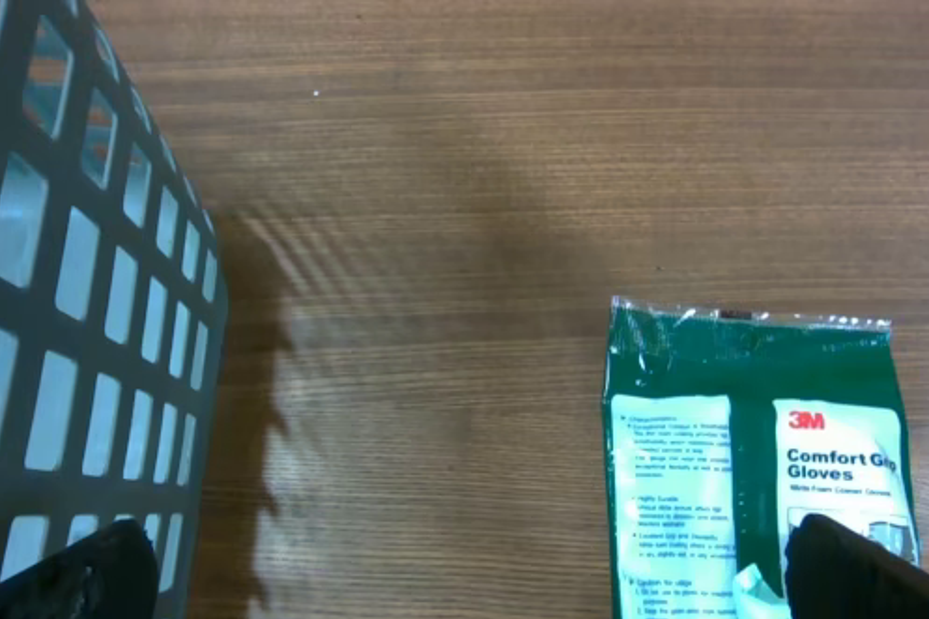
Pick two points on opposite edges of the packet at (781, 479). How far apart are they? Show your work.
Real size ≈ 13.2 cm
Edge pixels: (608, 487), (909, 474)
Apparent size = √((909 − 608)² + (487 − 474)²) = 301 px
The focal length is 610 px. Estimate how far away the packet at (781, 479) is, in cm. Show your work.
Distance = focal length × real size / apparent size = 610 × 13.2 / 301 = 26.8 cm
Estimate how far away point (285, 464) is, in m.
0.28
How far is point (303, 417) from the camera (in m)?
0.28
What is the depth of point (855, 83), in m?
0.33
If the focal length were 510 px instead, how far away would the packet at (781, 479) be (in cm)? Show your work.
Distance = focal length × real size / apparent size = 510 × 13.2 / 301 = 22.4 cm
